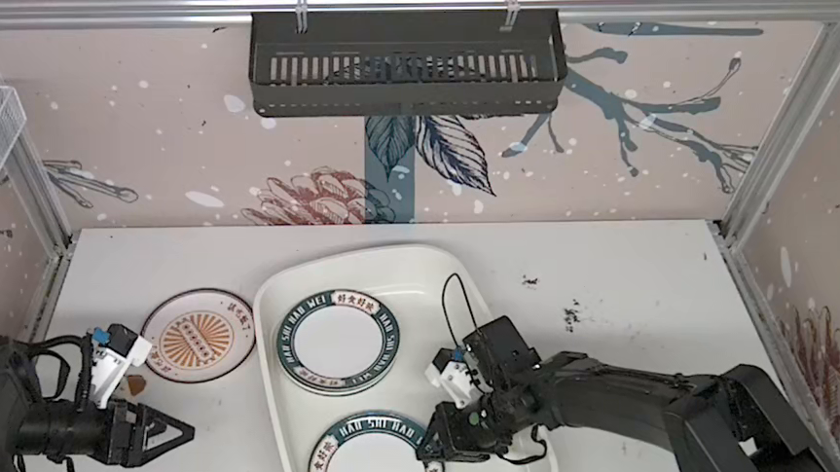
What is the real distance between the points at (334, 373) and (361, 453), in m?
0.125
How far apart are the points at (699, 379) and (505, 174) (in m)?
0.675
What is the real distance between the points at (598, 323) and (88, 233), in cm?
87.2
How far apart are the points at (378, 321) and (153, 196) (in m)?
0.468
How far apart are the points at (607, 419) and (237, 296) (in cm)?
65.6
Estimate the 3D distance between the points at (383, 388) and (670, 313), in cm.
48.0
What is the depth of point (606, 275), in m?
1.176
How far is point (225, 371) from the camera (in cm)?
103.0
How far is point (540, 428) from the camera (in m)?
0.744
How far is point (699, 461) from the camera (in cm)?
52.3
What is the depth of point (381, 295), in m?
1.094
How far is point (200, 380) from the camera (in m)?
1.010
